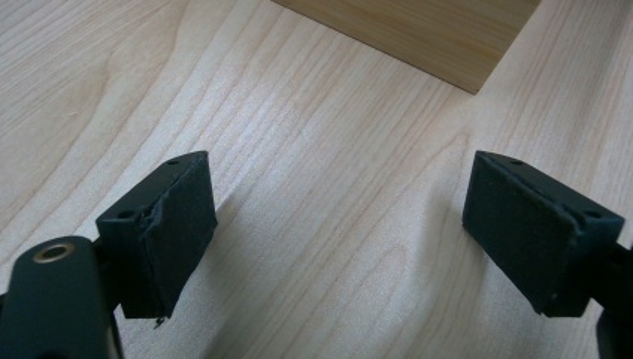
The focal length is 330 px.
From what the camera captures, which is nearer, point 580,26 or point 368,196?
point 368,196

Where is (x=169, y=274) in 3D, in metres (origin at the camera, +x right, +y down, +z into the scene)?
(-0.031, 0.020, 0.069)

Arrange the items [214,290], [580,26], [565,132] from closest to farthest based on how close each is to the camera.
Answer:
[214,290] → [565,132] → [580,26]

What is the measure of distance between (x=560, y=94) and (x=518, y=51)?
0.024 metres

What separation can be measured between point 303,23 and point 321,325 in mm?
116

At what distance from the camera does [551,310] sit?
6.0 centimetres

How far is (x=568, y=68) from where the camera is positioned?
0.127 metres

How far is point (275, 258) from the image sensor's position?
0.315ft

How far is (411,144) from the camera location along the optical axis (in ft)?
0.368

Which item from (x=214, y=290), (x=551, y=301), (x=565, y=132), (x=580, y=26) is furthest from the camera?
(x=580, y=26)

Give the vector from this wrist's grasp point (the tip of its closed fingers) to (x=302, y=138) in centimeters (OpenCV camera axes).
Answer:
(-1.5, -1.6, 0.1)

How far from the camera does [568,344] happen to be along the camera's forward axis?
0.283 ft

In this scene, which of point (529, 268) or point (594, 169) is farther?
point (594, 169)

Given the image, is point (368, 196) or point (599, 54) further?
point (599, 54)

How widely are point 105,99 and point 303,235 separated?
0.091 m

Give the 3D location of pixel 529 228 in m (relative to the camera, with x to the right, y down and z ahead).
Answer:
(0.042, 0.010, 0.064)

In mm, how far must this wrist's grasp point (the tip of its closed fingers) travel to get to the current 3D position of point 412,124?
33

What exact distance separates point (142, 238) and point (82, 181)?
0.209 feet

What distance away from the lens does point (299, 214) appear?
0.101 m

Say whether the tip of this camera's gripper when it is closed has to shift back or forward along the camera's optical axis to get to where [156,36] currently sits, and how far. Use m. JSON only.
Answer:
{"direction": "forward", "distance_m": 0.021}

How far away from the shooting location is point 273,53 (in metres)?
0.129

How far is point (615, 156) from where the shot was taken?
0.362 feet

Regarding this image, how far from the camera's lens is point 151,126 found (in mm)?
115

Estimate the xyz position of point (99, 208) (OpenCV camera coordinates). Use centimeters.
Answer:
(-6.9, 0.9, 10.2)

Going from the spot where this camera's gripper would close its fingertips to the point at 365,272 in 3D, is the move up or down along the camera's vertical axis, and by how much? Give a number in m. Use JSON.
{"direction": "down", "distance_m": 0.025}

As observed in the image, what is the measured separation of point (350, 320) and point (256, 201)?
0.148 feet

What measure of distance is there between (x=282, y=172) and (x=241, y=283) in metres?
0.037
